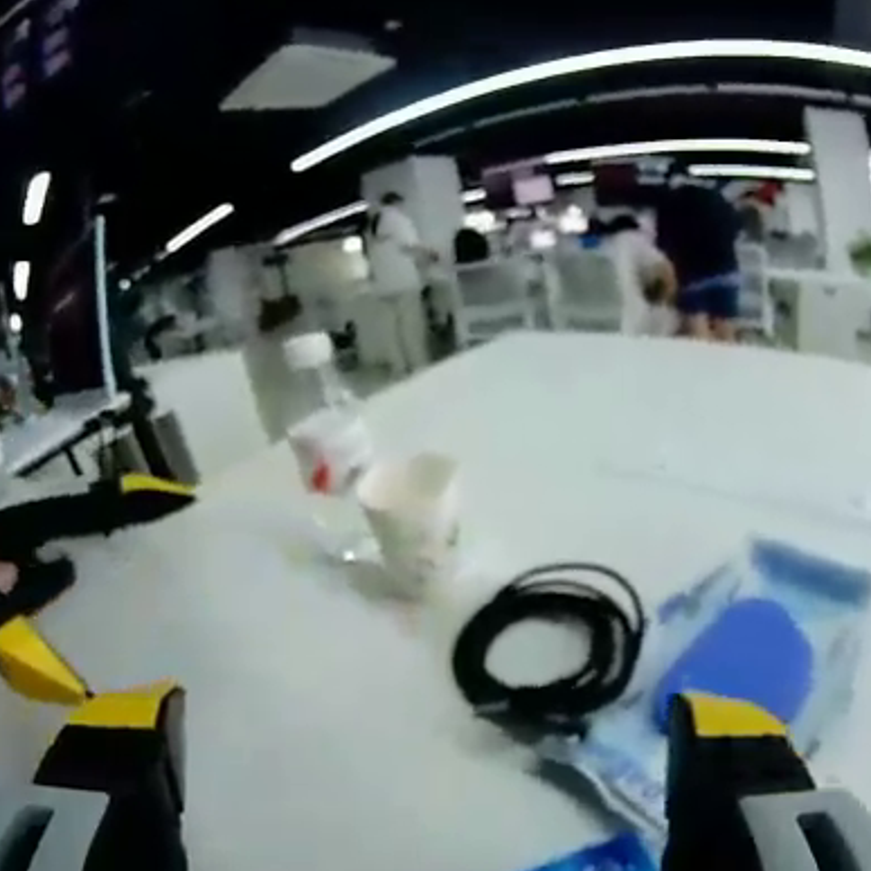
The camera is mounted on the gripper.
1. If this photo were rotated 90 degrees counterclockwise, would the bagged blue mouse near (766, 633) end up below or above the cup?
Above
2. Which of the two gets the larger horizontal pixel coordinate, the cup or the bagged blue mouse?
The bagged blue mouse
3. If a radar at the camera scanned the scene, which of the bagged blue mouse or the cup would give the longer echo delay?
The cup
